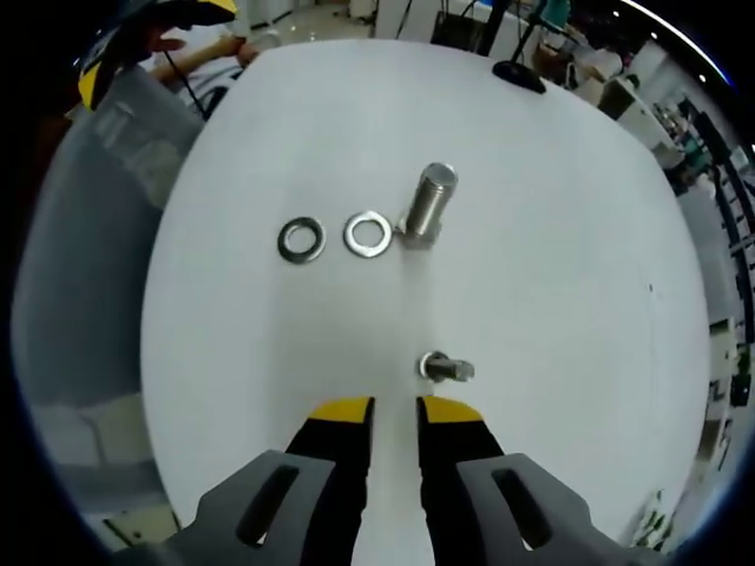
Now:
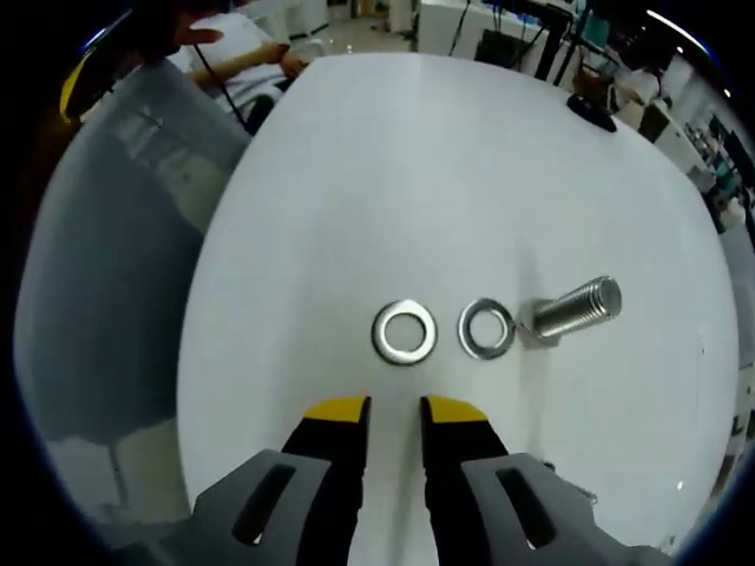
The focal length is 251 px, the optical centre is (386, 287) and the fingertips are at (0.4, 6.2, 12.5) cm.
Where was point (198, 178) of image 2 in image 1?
[164, 164]
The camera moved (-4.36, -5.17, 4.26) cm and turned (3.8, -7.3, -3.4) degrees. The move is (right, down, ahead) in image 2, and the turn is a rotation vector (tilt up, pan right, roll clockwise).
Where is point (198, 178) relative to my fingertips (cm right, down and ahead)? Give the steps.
In image 1: (164, 164)
Lens distortion: too large to triangulate
Depth: about 16.7 cm
Right of the camera: about -17.3 cm
Down from the camera: about -10.1 cm
From the fingertips = (right, down, depth) - fingertips = (-17.3, -10.1, 16.7) - (0.4, 6.2, 12.5) = (-17.7, -16.3, 4.2) cm
Is that point where the fingertips would close? no
